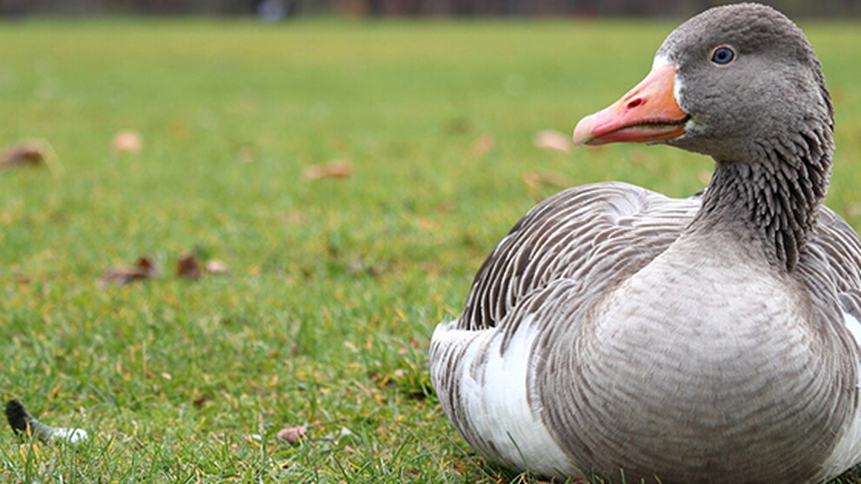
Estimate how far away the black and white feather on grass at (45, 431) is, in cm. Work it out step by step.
Opposite edges: (6, 404), (87, 440)
Physical span ≈ 23.8 cm
Apparent span = √((87 − 6)² + (440 − 404)²) = 89 px
Focal length ≈ 1140 px
Depth = focal length × physical span / apparent span = 1140 × 23.8 / 89 = 304.9 cm
